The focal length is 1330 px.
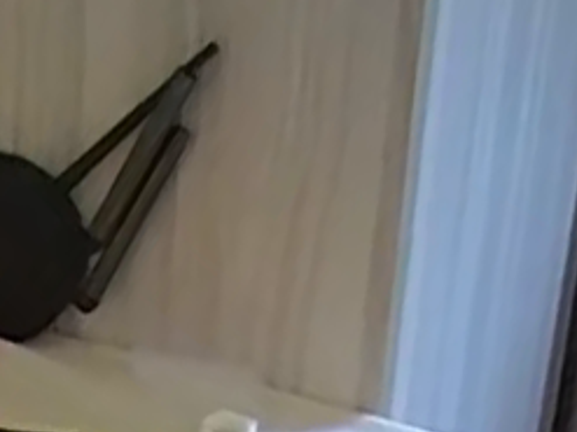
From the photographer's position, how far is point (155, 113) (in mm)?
751

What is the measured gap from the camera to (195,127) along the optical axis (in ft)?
2.467

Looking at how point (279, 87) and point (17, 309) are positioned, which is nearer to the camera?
point (279, 87)

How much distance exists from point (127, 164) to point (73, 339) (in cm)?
11.9

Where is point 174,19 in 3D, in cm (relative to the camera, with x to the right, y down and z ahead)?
(-6.4, -10.9, 73.3)

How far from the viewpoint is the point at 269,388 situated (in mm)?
792

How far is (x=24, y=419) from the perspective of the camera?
0.755m

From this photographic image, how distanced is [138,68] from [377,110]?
0.470ft

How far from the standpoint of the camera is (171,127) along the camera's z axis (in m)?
0.753

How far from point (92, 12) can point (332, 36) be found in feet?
0.485

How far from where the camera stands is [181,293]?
2.591ft

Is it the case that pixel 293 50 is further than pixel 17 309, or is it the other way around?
pixel 17 309

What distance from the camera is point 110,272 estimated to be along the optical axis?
79.3 cm

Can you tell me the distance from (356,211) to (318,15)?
0.375ft

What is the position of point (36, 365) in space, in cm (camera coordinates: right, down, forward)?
(-15.0, 8.9, 78.4)

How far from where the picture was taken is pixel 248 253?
77.3 centimetres

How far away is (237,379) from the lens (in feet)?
2.607

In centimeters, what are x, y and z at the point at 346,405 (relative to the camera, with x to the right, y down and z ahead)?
(3.4, 11.0, 78.3)

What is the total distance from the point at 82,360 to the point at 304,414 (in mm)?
136

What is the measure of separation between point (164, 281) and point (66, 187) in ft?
0.267

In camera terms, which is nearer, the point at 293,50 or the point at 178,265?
the point at 293,50
